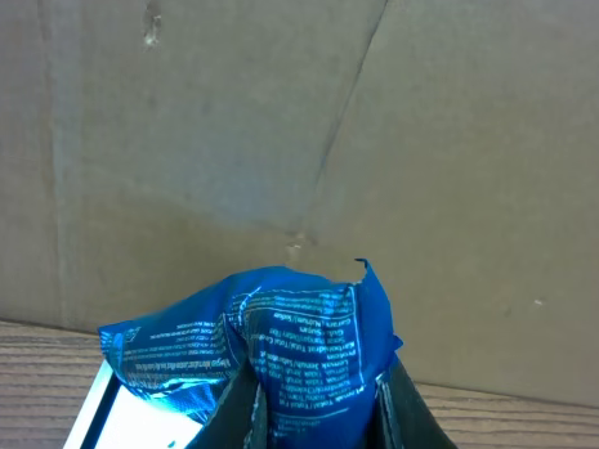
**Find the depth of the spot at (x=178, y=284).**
0.30 metres

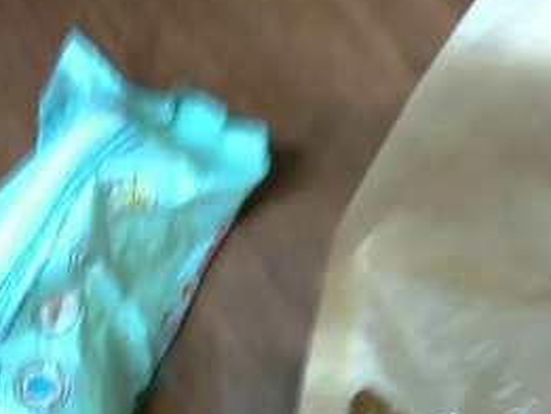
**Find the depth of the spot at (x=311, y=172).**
0.18 metres

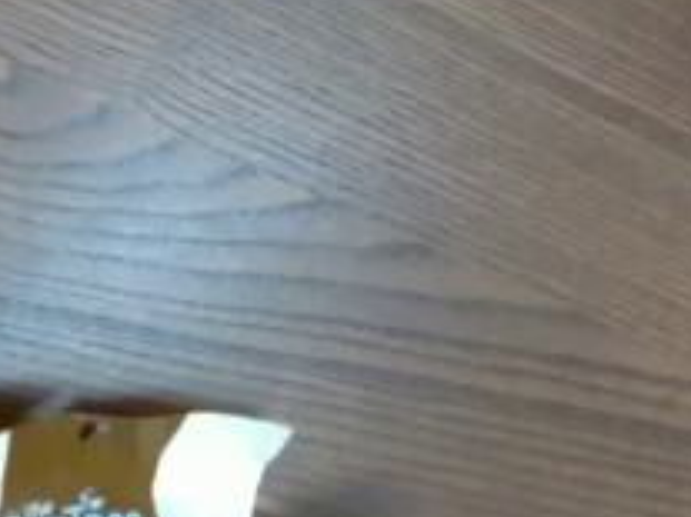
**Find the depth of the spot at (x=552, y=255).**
0.49 metres

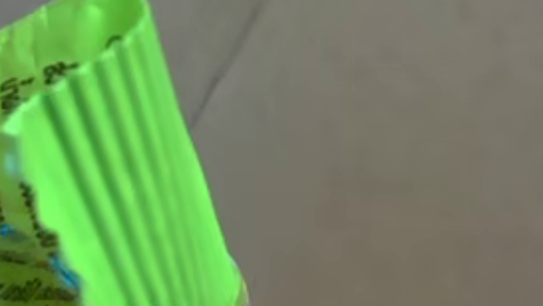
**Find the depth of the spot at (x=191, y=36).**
0.26 metres

